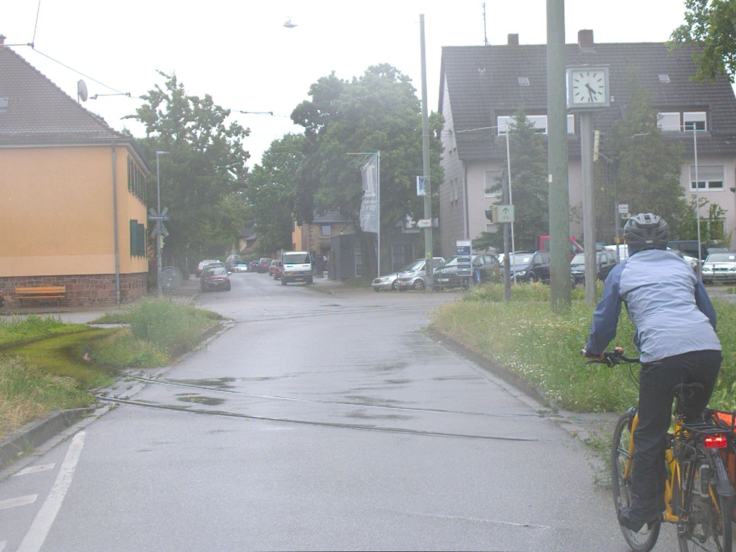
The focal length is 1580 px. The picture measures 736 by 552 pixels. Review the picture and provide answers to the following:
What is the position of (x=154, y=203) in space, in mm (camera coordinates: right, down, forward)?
(-10137, -3418, 74812)

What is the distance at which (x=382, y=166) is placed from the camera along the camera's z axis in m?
80.0

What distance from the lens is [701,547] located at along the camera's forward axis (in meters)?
6.63

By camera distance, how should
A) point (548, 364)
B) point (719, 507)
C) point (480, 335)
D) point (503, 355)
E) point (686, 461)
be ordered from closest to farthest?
point (719, 507)
point (686, 461)
point (548, 364)
point (503, 355)
point (480, 335)

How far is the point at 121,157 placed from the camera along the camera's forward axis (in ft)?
213

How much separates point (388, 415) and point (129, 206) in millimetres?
51254

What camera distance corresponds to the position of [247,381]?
19722 millimetres

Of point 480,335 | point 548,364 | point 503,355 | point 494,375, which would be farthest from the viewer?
point 480,335

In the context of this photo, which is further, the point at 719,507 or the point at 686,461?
the point at 686,461

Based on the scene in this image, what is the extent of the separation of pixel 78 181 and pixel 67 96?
4.02 metres

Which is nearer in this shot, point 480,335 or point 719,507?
point 719,507

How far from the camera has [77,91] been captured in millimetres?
66350

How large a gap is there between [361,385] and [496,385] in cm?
166

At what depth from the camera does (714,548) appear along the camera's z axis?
6670 mm

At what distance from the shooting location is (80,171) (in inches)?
2549

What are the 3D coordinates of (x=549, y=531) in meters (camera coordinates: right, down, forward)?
(0.98, 1.37, 8.51)

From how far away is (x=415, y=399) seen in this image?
16.6 m

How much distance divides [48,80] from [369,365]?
47.5 metres

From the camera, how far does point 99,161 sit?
64792 mm

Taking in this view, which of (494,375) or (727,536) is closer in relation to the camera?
(727,536)

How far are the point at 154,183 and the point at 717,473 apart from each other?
229 feet

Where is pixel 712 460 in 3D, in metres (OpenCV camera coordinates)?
(1.40, 0.74, 6.39)

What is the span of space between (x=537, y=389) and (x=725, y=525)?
10105mm
